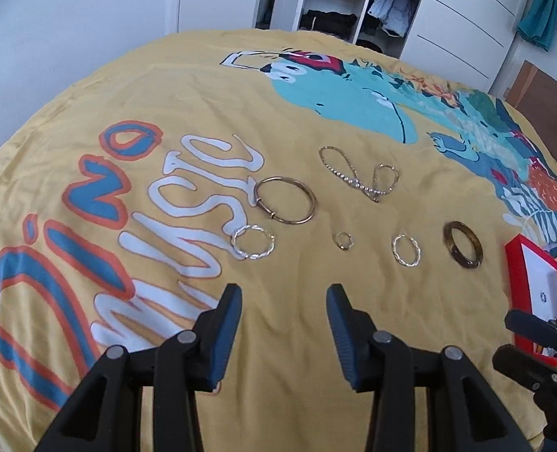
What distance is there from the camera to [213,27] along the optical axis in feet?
4.585

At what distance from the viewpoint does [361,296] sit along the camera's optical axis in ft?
0.695

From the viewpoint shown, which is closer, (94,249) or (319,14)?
(94,249)

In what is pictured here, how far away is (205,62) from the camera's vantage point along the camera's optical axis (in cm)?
48.3

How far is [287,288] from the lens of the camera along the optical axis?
0.666ft

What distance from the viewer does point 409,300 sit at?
0.704 ft

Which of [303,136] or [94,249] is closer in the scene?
[94,249]

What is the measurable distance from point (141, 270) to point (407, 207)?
0.306 meters

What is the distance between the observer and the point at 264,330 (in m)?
0.175

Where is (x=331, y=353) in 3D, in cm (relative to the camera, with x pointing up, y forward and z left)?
(-9.9, 17.2, -4.0)

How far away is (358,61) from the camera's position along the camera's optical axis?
675 mm

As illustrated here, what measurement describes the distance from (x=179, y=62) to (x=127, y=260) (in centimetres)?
52.6

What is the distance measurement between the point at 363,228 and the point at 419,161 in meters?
0.209

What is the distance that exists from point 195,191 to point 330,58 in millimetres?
659

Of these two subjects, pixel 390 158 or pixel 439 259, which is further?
pixel 390 158

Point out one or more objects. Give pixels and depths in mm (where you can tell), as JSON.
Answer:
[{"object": "yellow bedspread", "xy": [288, 357], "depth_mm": 165}, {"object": "twisted silver hoop", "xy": [253, 242]}, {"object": "dark tortoiseshell bangle", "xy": [463, 250]}, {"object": "small ring", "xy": [344, 241]}, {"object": "thin gold bangle", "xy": [286, 199]}, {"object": "tangled chain", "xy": [356, 184]}]

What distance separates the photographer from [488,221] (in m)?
0.312

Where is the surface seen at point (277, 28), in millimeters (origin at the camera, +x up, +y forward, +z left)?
(1395, 1350, 16)
